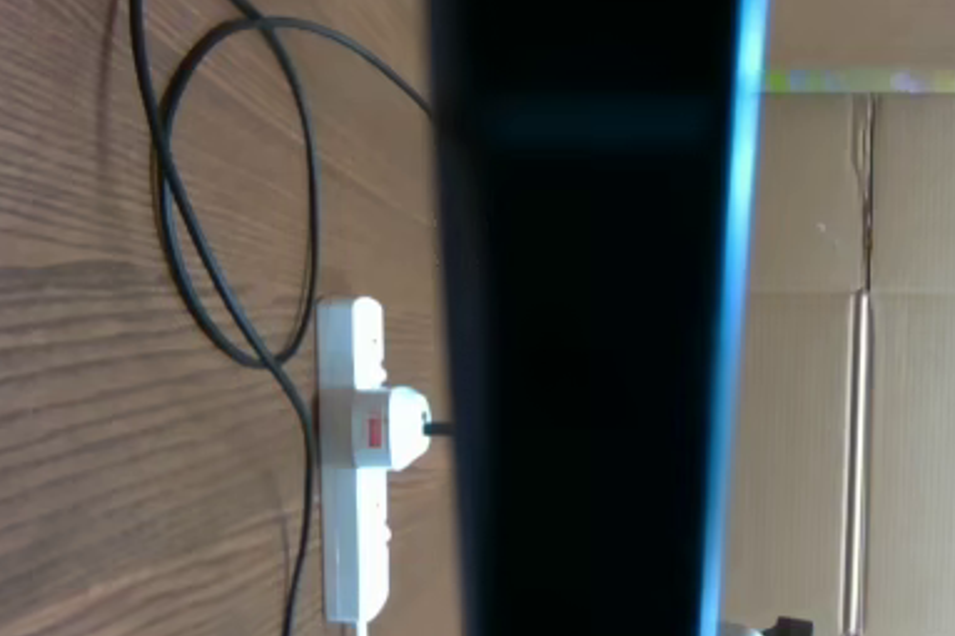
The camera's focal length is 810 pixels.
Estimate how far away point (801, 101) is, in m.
0.867
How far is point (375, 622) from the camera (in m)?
0.594
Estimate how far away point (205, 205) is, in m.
0.369
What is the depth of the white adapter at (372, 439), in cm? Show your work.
Physical size ≈ 20.5 cm
Endpoints: (372, 300), (372, 617)
Size in the image = 617 − 300 = 317 px
Distance = focal length × physical size / size in the image = 810 × 20.5 / 317 = 52.4 cm
